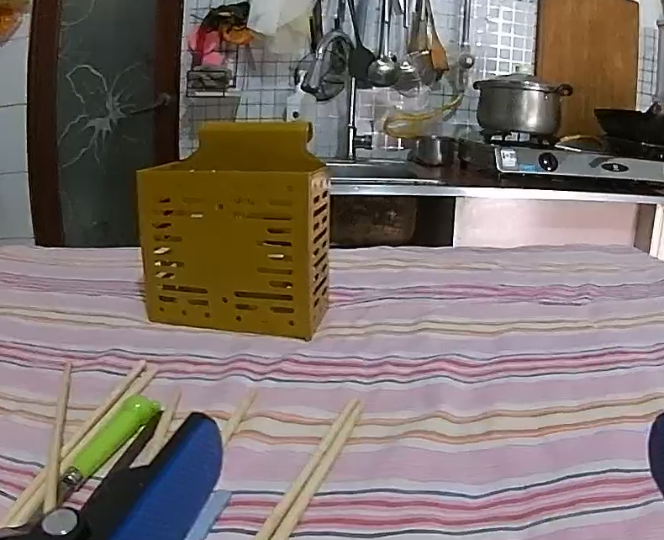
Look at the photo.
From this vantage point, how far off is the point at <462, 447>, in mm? 267 mm
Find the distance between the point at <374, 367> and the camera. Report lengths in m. 0.358 m
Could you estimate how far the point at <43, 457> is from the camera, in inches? 9.9 in
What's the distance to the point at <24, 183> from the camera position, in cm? 173.1 cm
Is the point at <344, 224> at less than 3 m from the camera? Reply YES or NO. YES
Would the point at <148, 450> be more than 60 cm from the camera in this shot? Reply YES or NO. NO
